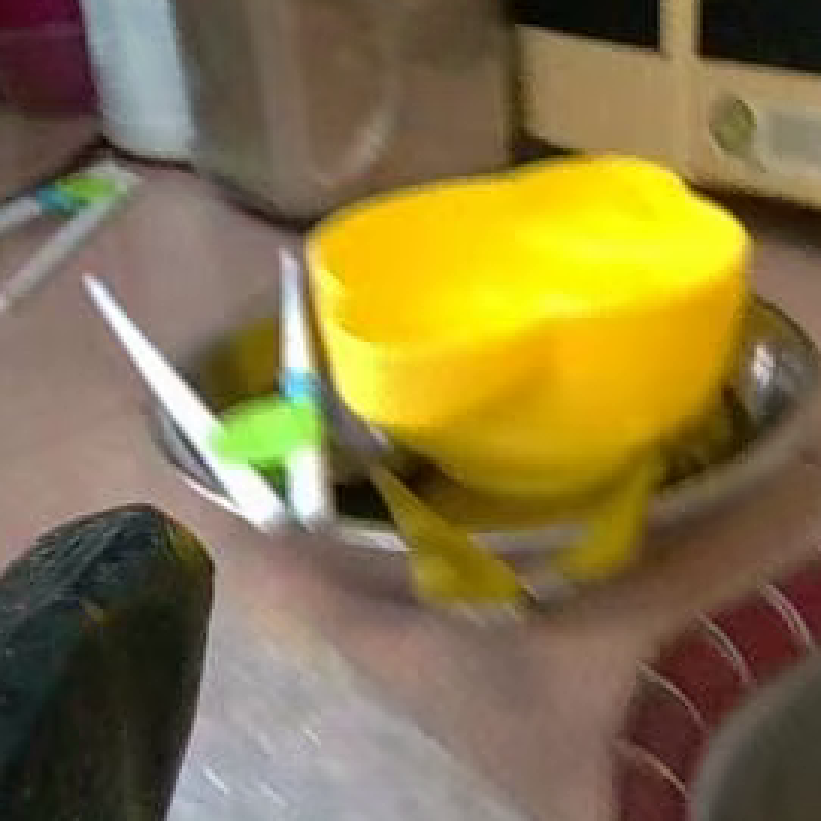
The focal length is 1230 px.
[INFO] the yellow bowl width across: 9.4 cm.
